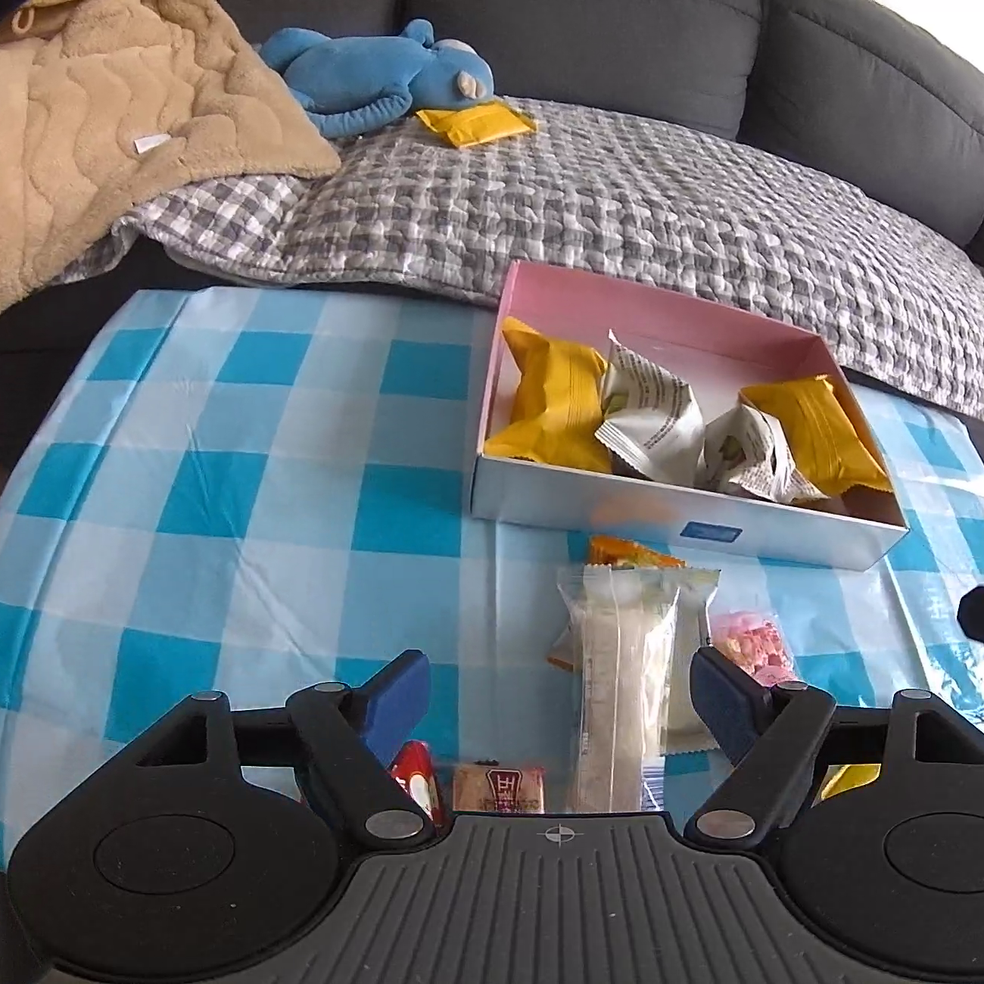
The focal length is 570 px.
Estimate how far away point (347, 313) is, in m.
0.366
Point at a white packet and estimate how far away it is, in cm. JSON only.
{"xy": [651, 428], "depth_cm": 28.6}
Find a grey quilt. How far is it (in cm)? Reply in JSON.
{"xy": [672, 207], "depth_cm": 44.3}
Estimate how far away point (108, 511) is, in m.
0.237
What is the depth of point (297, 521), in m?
0.267
